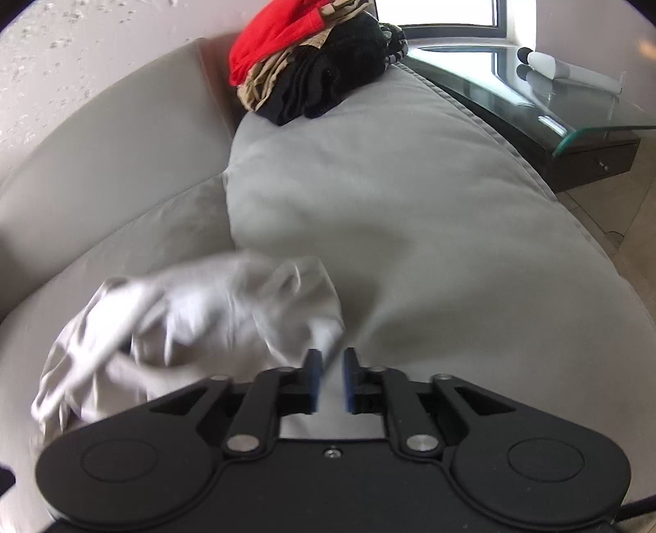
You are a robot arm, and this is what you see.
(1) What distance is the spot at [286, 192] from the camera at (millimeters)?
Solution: It's roughly 329mm from the lens.
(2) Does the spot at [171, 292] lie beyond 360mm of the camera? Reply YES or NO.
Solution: NO
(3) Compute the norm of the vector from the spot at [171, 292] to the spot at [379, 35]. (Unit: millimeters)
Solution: I'd say 389mm.
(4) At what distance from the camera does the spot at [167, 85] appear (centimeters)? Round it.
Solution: The depth is 38cm.
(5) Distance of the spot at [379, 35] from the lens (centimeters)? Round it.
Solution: 30cm.
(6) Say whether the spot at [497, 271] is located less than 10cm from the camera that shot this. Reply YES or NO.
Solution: NO
